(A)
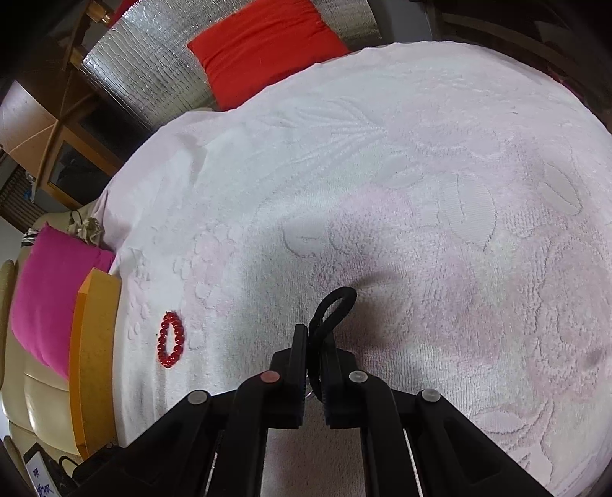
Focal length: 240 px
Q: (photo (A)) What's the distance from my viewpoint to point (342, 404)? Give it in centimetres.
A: 6.9
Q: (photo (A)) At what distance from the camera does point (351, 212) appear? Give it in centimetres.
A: 16.0
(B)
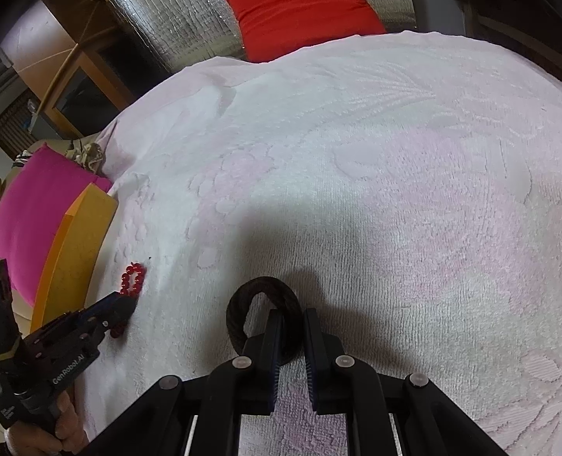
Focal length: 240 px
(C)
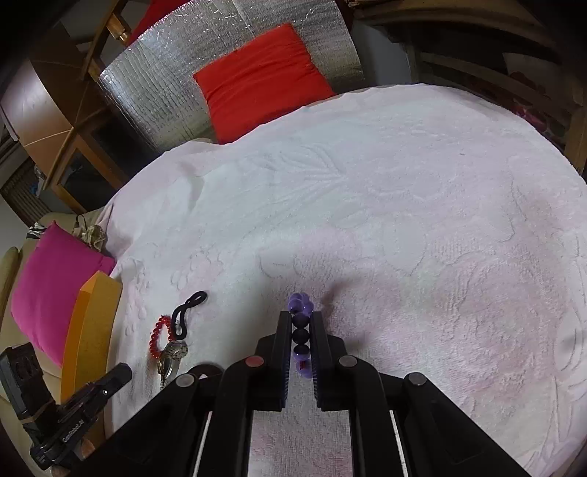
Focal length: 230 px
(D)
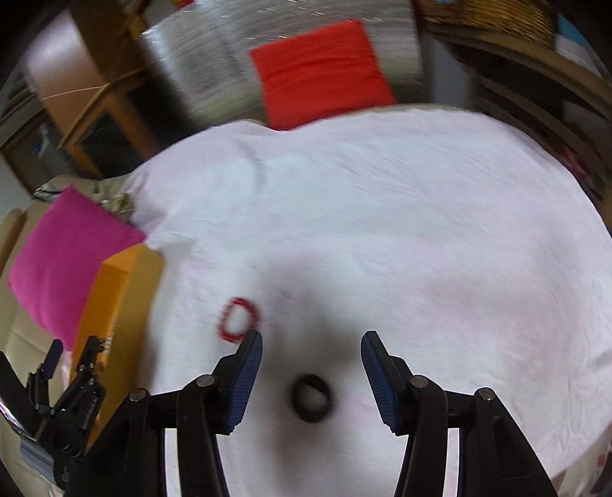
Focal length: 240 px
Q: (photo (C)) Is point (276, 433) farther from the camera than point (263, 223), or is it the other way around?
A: point (263, 223)
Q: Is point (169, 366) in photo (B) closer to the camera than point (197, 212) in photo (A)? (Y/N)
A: Y
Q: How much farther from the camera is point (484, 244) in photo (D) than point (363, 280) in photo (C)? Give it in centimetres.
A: 5.8
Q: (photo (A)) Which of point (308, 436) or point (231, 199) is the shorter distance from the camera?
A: point (308, 436)
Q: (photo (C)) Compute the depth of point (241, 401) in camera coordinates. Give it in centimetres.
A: 5.8
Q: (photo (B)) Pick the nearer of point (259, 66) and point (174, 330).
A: point (174, 330)
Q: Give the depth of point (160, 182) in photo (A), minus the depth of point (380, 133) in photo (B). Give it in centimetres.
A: 24.1
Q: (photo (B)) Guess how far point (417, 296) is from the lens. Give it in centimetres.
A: 10.0
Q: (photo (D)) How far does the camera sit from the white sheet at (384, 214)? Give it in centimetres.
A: 29.9
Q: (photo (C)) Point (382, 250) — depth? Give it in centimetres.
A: 18.1
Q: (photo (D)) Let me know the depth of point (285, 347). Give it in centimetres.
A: 23.8
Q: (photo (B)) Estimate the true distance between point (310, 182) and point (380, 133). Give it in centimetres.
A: 7.0
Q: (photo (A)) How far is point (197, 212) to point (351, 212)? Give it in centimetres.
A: 19.8
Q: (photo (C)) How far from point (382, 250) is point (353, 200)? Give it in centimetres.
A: 6.7
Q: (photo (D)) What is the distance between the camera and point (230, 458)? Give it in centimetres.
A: 17.3
